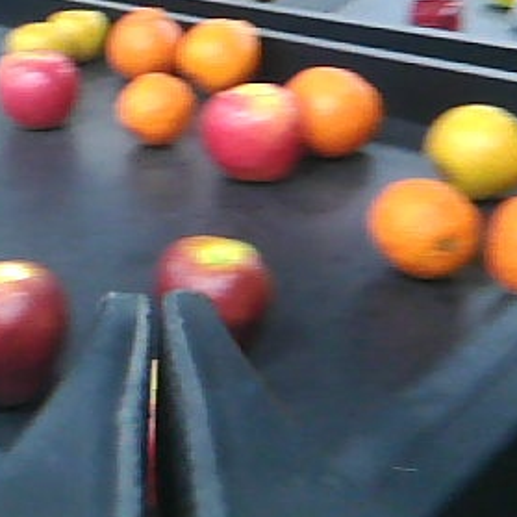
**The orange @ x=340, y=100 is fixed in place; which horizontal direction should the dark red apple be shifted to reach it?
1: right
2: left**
1: right

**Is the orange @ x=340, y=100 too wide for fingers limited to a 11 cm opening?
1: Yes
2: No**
2: No

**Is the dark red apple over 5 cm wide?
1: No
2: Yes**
2: Yes

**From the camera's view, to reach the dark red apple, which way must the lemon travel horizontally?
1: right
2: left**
2: left

